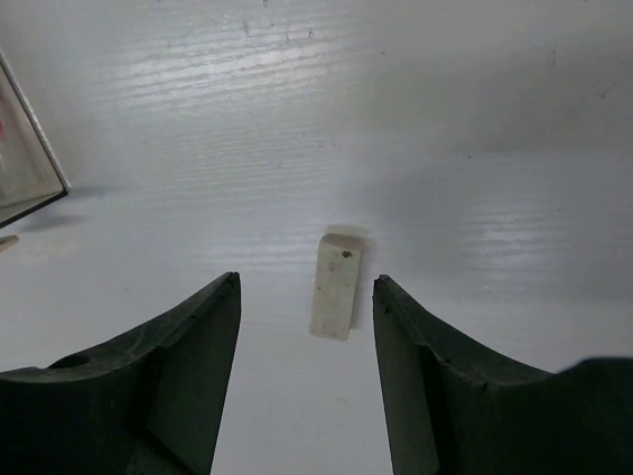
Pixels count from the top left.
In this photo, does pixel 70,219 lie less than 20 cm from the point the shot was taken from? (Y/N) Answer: N
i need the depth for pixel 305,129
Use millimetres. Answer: 194
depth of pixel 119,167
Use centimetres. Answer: 22.4
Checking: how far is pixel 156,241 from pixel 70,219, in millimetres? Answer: 53
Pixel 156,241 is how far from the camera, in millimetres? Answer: 239
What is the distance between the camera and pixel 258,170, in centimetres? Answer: 20.8
